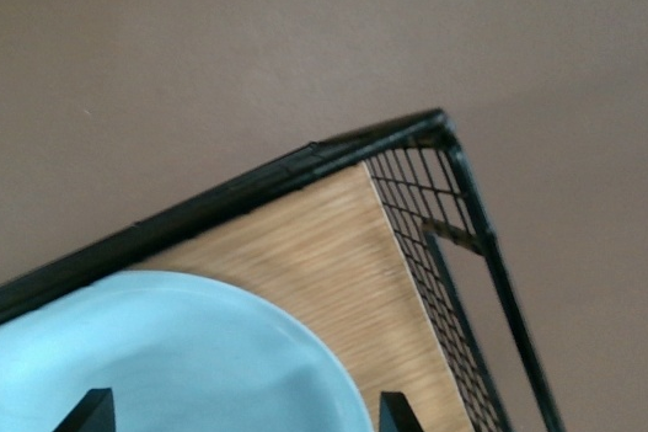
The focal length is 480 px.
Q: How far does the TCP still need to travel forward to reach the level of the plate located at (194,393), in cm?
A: 4.6
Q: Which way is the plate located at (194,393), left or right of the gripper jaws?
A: left
